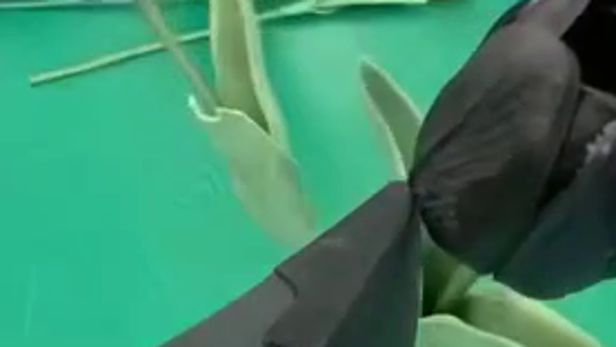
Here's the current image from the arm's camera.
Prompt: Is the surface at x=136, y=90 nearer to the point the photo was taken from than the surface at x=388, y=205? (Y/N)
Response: N

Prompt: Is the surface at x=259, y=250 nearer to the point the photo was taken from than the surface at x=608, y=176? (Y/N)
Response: N

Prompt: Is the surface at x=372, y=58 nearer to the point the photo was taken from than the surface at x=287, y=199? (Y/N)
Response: N

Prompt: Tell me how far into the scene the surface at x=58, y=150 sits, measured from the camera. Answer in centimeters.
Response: 51.9 cm

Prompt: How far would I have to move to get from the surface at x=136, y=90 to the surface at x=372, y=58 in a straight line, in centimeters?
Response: 16.6 cm

